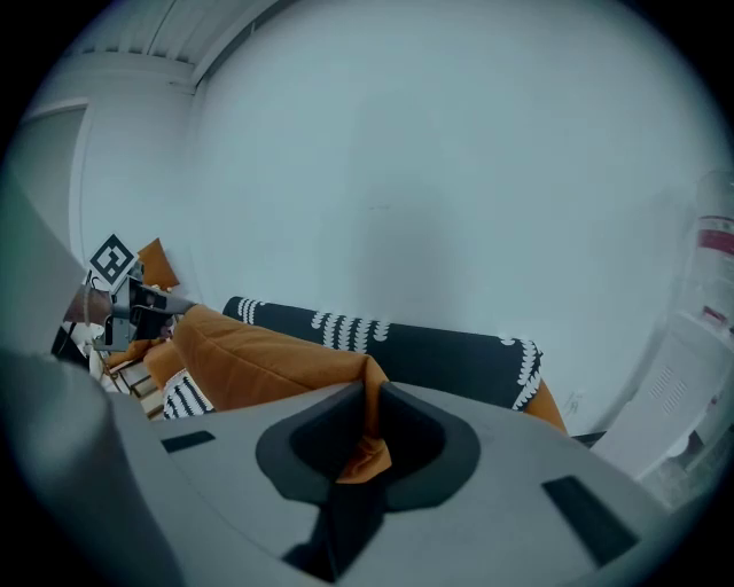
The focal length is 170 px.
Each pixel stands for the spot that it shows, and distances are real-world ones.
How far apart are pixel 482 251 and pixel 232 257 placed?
1213 mm

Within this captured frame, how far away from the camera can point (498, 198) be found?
1.210 ft

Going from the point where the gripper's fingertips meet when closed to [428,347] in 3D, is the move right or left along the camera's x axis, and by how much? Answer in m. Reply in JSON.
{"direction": "right", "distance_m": 0.180}

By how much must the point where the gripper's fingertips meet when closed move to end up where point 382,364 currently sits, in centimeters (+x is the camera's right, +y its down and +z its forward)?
(3.9, 18.1, 44.9)

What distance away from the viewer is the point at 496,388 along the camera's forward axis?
1.410ft

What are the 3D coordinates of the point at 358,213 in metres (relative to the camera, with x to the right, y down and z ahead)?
(-0.046, -0.254, 0.521)

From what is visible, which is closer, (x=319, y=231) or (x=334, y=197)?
(x=334, y=197)

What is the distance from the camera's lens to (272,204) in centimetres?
63.3

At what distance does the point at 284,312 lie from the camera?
74.8 cm

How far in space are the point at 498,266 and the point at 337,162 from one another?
1.939 ft

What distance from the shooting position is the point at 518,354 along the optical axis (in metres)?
0.418

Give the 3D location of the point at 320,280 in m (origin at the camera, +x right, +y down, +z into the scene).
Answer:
(-0.202, -0.052, 0.655)

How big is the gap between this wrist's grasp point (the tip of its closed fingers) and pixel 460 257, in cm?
45.7

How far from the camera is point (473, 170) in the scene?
1.209 feet

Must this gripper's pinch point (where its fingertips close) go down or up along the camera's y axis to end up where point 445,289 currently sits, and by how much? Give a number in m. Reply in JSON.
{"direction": "up", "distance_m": 0.066}

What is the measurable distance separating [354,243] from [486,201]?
1.345 feet

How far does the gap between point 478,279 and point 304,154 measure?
0.732m

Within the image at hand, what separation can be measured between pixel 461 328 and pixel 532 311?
9.02 inches

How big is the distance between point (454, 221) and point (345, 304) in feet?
1.495

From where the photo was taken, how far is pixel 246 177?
2.123ft

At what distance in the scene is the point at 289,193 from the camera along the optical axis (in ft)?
1.929

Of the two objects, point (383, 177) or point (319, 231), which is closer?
point (383, 177)

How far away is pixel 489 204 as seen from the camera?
383mm

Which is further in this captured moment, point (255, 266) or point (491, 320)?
point (255, 266)

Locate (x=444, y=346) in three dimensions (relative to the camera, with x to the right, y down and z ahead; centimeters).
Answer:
(22.0, 16.3, 50.1)

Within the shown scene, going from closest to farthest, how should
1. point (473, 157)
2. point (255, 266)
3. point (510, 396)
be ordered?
point (473, 157) < point (510, 396) < point (255, 266)

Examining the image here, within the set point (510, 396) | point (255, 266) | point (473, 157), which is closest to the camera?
point (473, 157)
